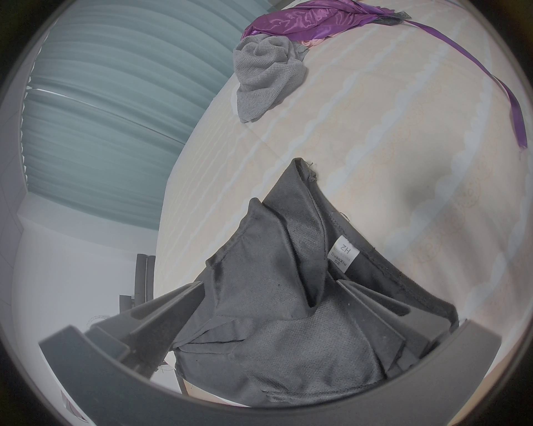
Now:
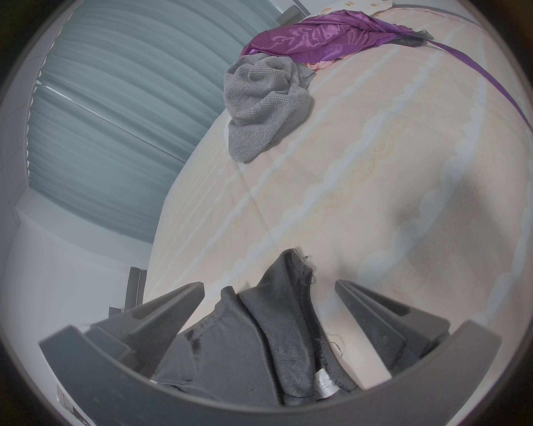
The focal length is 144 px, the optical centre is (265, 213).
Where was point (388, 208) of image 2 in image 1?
[361, 122]
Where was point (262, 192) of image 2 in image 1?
[271, 136]
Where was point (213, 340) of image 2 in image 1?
[235, 259]
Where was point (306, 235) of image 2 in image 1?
[308, 150]
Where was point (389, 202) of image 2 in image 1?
[362, 119]
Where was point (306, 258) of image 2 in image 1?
[310, 164]
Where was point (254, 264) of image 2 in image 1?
[269, 183]
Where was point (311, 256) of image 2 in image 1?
[314, 164]
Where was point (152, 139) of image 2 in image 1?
[151, 124]
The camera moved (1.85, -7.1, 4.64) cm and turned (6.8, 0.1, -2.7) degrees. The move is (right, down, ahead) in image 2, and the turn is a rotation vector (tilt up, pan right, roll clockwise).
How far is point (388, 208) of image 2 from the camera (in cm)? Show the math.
Same point in image 1: (361, 122)
Lens distortion: too large to triangulate
Depth by eye: about 8.0 cm
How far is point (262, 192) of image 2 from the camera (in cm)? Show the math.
Same point in image 1: (271, 136)
Lens distortion: too large to triangulate
Depth by eye: about 18.2 cm
